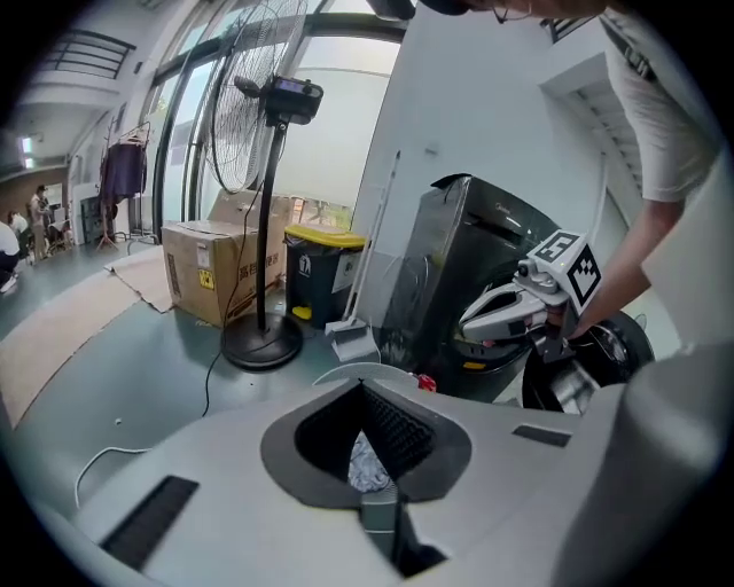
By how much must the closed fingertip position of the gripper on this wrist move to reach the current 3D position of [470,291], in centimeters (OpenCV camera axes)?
(29.0, -5.9, 33.9)

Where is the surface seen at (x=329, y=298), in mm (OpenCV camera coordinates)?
(-193, 27, 920)

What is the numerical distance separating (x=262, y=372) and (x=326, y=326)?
417mm

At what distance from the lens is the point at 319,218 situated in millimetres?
1320

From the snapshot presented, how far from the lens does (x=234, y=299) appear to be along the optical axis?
788 millimetres

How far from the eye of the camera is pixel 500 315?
0.562 ft

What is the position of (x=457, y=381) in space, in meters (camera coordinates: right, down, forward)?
(0.368, 0.354, 0.611)

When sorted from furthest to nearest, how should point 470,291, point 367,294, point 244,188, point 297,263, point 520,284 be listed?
point 244,188 → point 367,294 → point 297,263 → point 470,291 → point 520,284

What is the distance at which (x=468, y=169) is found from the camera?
0.894 m

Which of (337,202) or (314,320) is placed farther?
(337,202)

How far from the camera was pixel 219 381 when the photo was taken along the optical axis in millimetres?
516

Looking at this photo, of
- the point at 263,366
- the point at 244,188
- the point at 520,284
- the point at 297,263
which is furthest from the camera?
the point at 244,188

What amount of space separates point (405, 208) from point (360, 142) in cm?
68.7

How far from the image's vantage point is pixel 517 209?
0.340 m

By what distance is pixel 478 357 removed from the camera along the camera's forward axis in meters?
0.560

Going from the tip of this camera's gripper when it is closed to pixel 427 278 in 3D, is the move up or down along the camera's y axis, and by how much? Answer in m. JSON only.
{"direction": "up", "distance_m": 0.102}

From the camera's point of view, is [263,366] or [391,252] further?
[391,252]

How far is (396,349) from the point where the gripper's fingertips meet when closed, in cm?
61.2

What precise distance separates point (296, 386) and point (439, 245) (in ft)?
2.399

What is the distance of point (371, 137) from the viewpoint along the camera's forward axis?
106.3 cm

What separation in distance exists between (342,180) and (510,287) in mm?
1386

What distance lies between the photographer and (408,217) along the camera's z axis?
1.043 metres

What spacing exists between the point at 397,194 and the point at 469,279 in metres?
0.811

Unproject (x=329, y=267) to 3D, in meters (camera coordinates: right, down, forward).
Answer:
(-0.175, -0.127, 0.828)

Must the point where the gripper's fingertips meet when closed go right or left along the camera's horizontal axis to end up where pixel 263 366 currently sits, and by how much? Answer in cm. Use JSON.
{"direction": "left", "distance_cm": 43.4}

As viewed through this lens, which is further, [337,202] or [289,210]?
[337,202]

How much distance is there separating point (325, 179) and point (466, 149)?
1.041m
